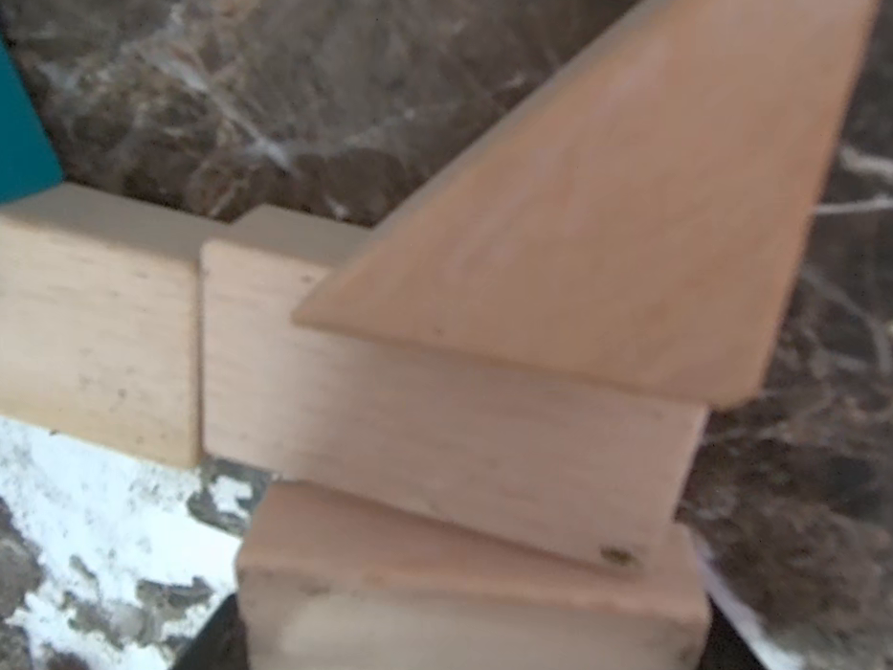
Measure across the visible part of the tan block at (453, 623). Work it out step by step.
Real size ≈ 5.8 cm
Edge pixels: (238, 597), (699, 654)
Size in pixels = √((699 − 238)² + (654 − 597)²) = 465 px
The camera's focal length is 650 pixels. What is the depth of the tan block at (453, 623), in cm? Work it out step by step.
Distance from the camera = focal length × real size ÷ size in pixels = 650 × 5.8 ÷ 465 = 8.1 cm
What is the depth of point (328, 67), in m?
0.081
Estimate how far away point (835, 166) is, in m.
0.073
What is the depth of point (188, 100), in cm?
8.6
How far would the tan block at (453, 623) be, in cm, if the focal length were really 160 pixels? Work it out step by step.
Distance from the camera = focal length × real size ÷ size in pixels = 160 × 5.8 ÷ 465 = 2.0 cm
